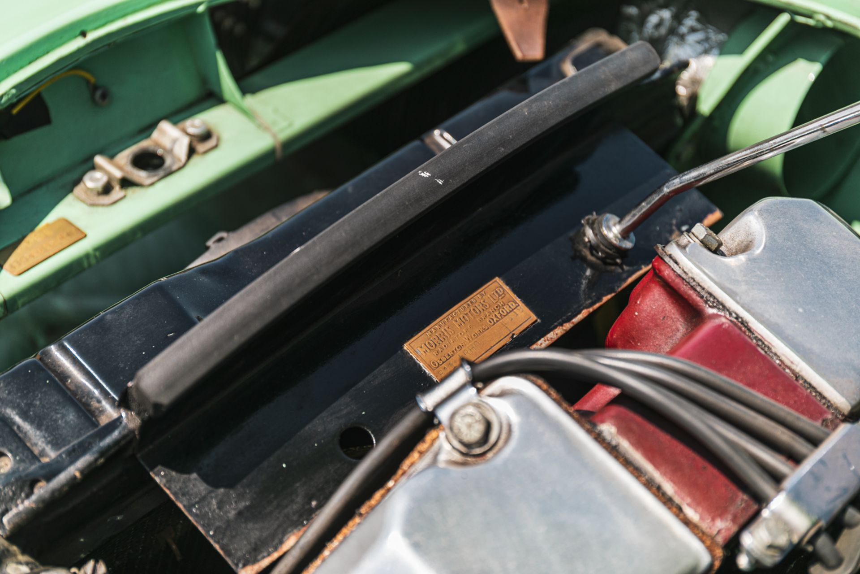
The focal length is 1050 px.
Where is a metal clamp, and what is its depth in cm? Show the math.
Location: (144, 161)
Endpoints: (75, 195), (208, 128)
Size in pixels = √((208 − 75)² + (195 − 128)²) = 149 px
True size ≈ 11.6 cm
Depth = focal length × true size / size in pixels = 1050 × 11.6 / 149 = 81.7 cm
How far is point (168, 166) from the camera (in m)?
0.814
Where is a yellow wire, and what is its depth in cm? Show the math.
Location: (49, 83)
Endpoints: (12, 108), (88, 71)
Size in pixels = √((88 − 12)² + (108 − 71)²) = 85 px
True size ≈ 6.3 cm
Depth = focal length × true size / size in pixels = 1050 × 6.3 / 85 = 77.8 cm
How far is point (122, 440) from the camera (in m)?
0.603
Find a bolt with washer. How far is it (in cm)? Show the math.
Location: (473, 428)
Endpoints: (457, 449), (489, 406)
Size in pixels = √((489 − 457)² + (449 − 406)²) = 54 px
True size ≈ 2.8 cm
Depth = focal length × true size / size in pixels = 1050 × 2.8 / 54 = 54.4 cm
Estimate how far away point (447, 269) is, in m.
0.715
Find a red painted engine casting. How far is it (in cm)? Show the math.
Location: (714, 350)
Endpoints: (662, 260), (719, 541)
Size in pixels = √((719 − 662)² + (541 − 260)²) = 287 px
True size ≈ 16.7 cm
Depth = focal length × true size / size in pixels = 1050 × 16.7 / 287 = 61.1 cm
